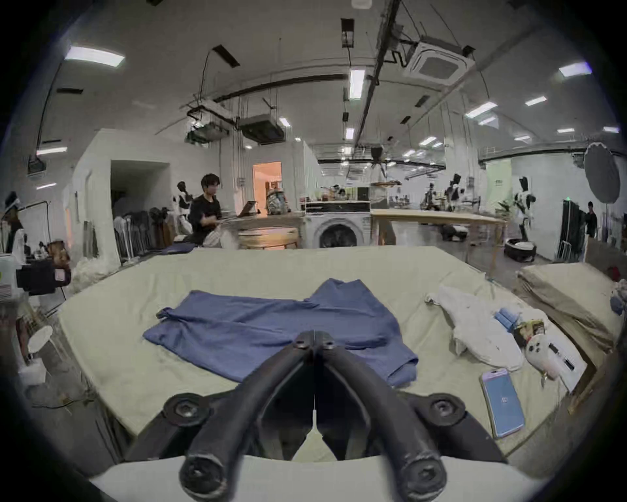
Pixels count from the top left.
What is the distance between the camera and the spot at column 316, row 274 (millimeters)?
The range from the camera to the spot at column 316, row 274 is 757mm.

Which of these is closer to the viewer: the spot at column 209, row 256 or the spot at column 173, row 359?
Of the spot at column 209, row 256 and the spot at column 173, row 359, the camera is closer to the spot at column 173, row 359.

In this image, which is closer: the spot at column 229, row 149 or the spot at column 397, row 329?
Looking at the spot at column 229, row 149 and the spot at column 397, row 329, the camera sits closer to the spot at column 397, row 329.

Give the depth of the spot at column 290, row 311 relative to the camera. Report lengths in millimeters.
The camera sees the spot at column 290, row 311 at a depth of 501mm.

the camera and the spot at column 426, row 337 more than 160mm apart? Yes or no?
yes

